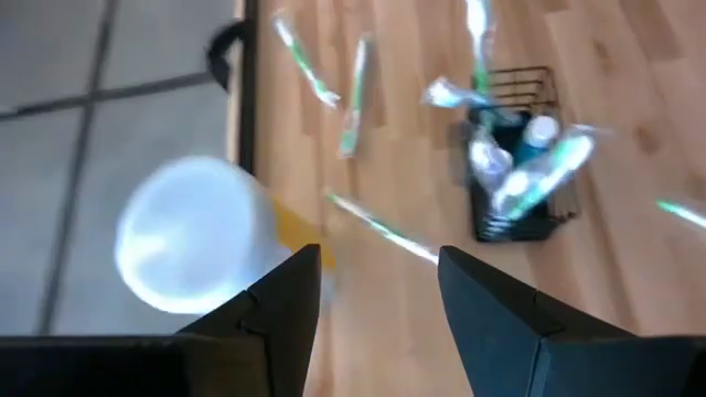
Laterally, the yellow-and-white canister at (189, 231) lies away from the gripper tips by 12.3 cm to the left.
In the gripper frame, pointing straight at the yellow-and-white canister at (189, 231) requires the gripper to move down.
